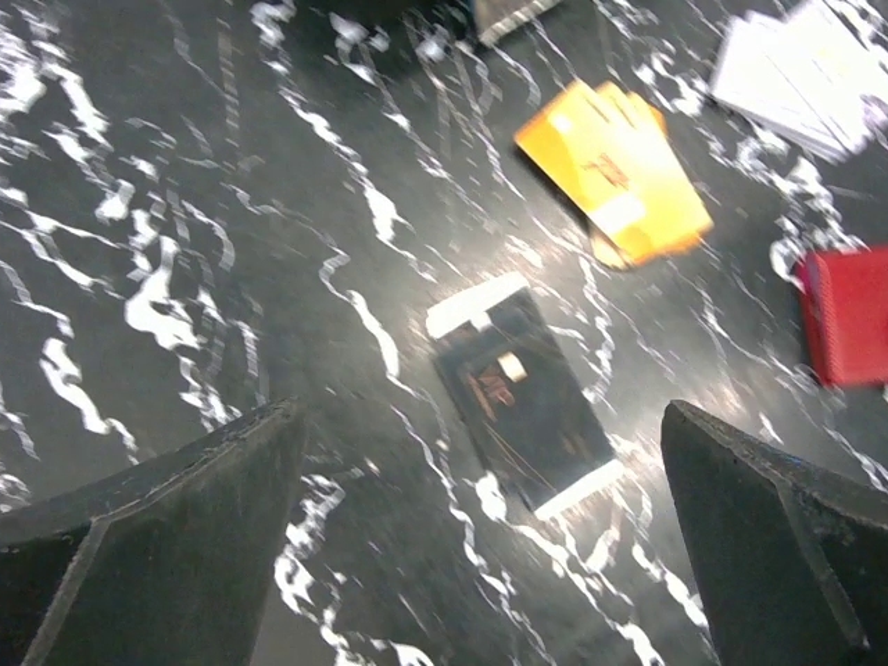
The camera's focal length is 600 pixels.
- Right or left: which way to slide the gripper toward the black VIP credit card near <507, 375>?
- Right
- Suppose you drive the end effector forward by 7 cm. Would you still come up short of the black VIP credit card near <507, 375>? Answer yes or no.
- Yes
